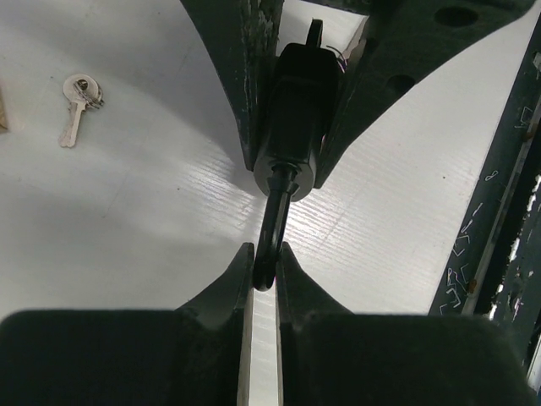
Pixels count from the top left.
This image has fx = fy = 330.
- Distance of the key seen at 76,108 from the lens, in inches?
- Close to 6.0in.
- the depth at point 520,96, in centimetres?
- Looks like 23.8cm.
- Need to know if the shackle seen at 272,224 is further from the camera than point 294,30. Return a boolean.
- False
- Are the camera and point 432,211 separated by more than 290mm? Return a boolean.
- False
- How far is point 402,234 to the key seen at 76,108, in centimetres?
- Best guess: 18.7cm.
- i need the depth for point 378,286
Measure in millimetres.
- 193mm or so.
